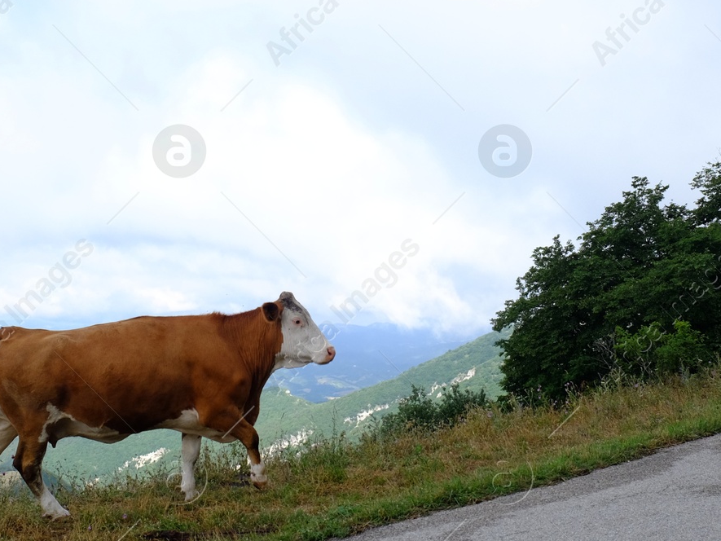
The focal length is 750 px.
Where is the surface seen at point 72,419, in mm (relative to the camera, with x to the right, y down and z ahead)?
(-3349, 1739, 8503)

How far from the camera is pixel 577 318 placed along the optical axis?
25506 millimetres

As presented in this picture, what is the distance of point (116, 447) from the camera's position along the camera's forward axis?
73288mm

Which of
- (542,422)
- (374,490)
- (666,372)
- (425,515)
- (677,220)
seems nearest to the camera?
(425,515)

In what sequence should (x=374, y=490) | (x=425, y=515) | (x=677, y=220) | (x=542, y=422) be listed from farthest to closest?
(x=677, y=220), (x=542, y=422), (x=374, y=490), (x=425, y=515)

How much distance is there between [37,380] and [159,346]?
4.67 ft

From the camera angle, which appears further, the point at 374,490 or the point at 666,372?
the point at 666,372

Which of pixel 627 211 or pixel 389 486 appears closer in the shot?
pixel 389 486

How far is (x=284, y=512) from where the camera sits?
755cm

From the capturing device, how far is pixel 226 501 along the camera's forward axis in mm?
8312

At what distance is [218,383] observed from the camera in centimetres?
911

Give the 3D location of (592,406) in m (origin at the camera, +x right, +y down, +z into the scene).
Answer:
(3.47, 2.05, 11.15)

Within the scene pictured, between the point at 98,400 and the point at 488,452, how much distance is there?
15.7 feet

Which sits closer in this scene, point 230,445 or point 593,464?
point 593,464

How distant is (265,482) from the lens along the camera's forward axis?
8.90 m

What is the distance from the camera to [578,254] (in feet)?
88.1

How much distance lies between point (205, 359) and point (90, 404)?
1442mm

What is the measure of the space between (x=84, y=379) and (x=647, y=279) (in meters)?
17.9

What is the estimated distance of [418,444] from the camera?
10144mm

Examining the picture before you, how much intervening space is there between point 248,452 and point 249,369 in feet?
3.55

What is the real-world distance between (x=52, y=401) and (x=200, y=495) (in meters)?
2.02

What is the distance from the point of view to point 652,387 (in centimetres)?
1191

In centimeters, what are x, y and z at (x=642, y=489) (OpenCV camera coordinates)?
(260, 203, 683)
